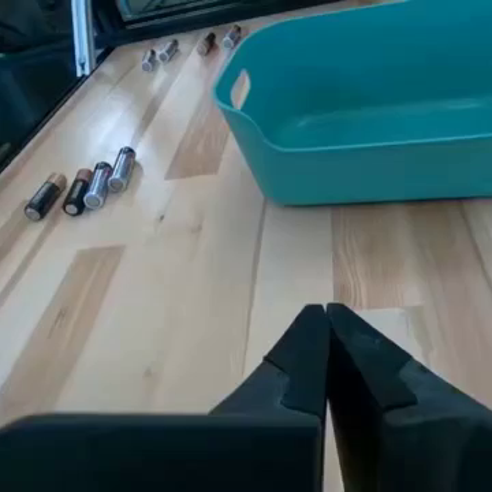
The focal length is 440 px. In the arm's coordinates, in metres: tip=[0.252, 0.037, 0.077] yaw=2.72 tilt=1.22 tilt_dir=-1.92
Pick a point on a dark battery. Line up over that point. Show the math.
Dark battery: pixel (74, 202)
Spot straight below the gripper: (356, 475)
Offset right in the picture: about -0.188 m
Offset up in the picture: about 0.211 m
Picture right, in the arm's axes = (cos(yaw), sin(yaw)) = (cos(2.72), sin(2.72)) = (-0.912, 0.409)
Picture up, in the arm's axes = (-sin(yaw), cos(yaw)) = (-0.409, -0.912)
Move = offset right * picture right + offset up * picture up = -0.188 * (-0.912, 0.409) + 0.211 * (-0.409, -0.912) = (0.085, -0.269) m
Target = tip + move = (0.252, 0.037) + (0.085, -0.269) = (0.337, -0.232) m
Length of the move = sqrt(0.085^2 + (-0.269)^2) = 0.282 m
Lined up before the move (within 0.02 m)? 0.282 >= 0.02, so no
